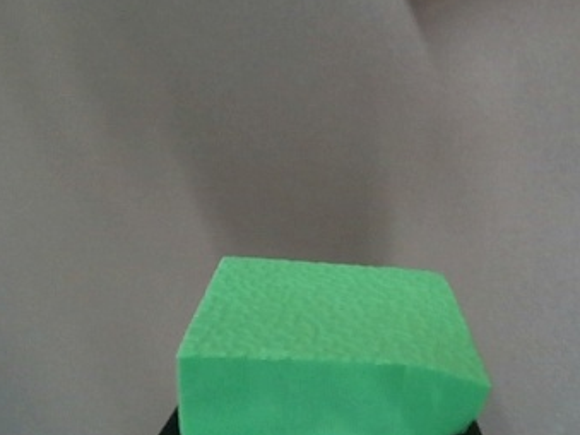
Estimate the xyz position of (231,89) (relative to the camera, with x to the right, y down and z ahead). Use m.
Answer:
(-0.022, -0.049, 0.257)

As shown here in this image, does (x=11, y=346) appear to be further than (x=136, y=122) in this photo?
Yes

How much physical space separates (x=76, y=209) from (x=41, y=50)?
66mm

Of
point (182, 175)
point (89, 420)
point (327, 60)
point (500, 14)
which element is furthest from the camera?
point (89, 420)

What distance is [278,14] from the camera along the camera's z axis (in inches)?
9.71

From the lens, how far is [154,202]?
274 mm

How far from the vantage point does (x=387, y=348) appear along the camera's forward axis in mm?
131

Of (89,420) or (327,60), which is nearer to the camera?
(327,60)

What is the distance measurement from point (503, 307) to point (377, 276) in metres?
0.095

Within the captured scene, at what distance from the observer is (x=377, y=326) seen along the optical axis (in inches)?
5.52

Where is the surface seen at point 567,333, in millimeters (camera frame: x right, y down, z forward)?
(101, 42, 234)

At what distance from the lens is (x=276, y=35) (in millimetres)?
248

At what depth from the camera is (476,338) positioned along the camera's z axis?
24.4 cm

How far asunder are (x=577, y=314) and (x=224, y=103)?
0.154m

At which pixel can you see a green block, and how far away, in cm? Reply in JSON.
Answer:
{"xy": [319, 408], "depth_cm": 12.8}

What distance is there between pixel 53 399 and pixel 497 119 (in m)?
0.223

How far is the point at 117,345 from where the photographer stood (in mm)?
291

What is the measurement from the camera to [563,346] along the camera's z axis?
235mm
